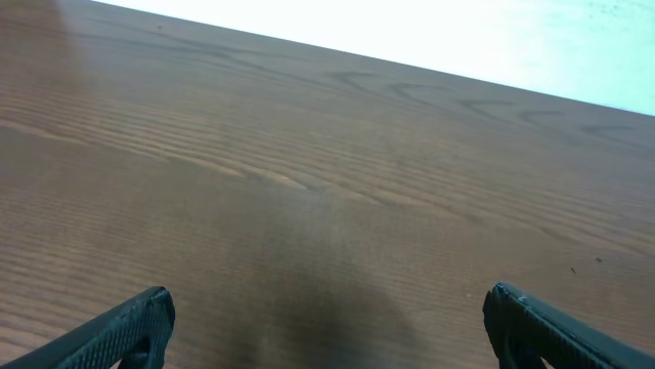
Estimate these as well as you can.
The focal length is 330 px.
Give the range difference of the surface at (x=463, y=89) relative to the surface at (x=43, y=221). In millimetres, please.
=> Roughly 290 mm
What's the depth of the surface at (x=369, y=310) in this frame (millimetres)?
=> Roughly 247 mm
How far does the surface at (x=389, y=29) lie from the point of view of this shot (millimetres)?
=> Roughly 552 mm
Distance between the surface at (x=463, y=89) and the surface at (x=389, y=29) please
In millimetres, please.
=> Roughly 158 mm
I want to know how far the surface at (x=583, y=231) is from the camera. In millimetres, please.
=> Roughly 345 mm
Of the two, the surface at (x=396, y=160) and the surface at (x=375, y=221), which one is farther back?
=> The surface at (x=396, y=160)
